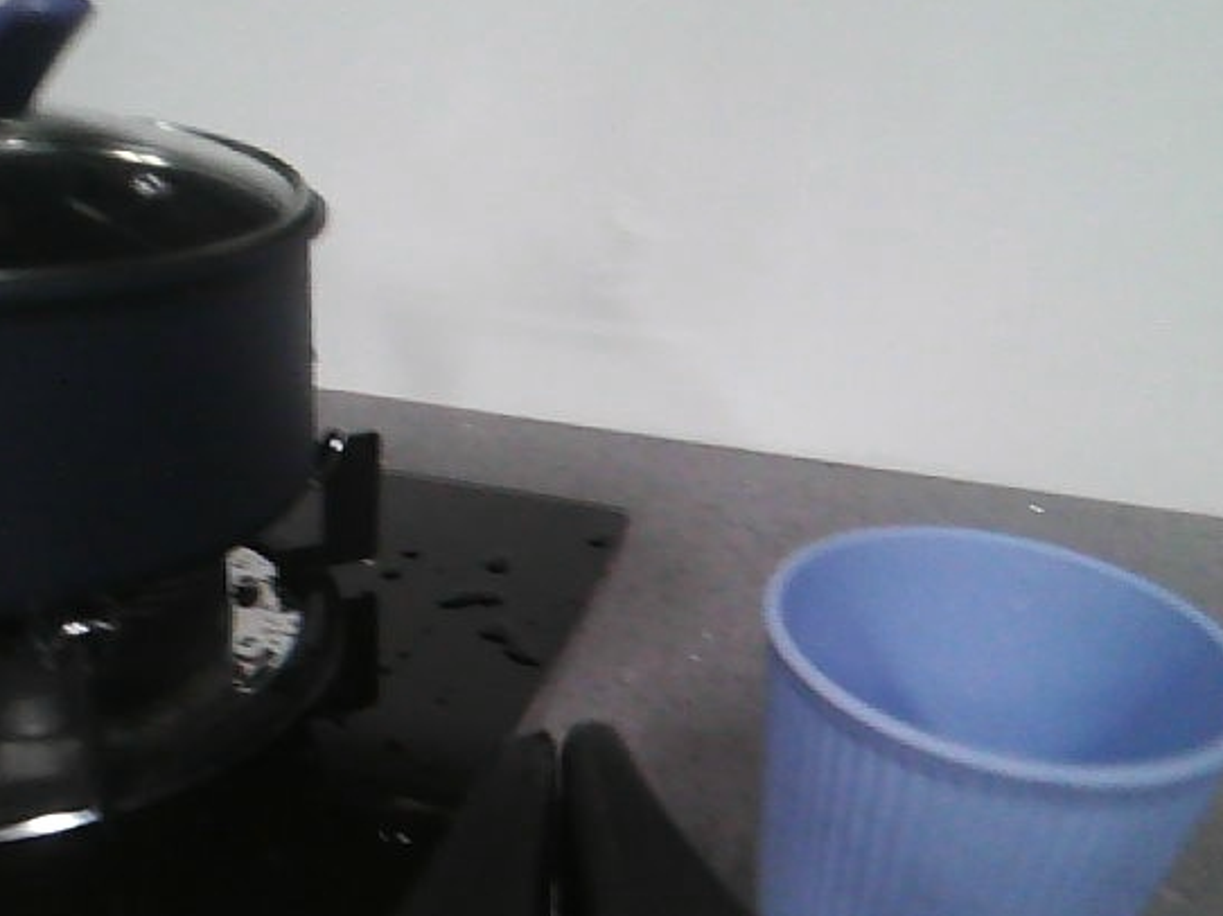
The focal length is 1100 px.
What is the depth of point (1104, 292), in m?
0.473
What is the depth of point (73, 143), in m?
0.307
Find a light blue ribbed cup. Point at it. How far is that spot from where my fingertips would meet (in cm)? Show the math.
Where the fingertips would meet: at (572, 811), depth ≈ 11.7 cm
Light blue ribbed cup: at (1005, 720), depth ≈ 24.3 cm
Forward = object depth − fingertip depth = 24.3 − 11.7 = 12.6 cm
Right of the fingertips ≈ 9.5 cm
Down from the fingertips ≈ 1.4 cm
Distance = √(forward² + right² + down²) = √(12.6² + 9.5² + 1.4²) = 15.8 cm
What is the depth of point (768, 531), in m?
0.467
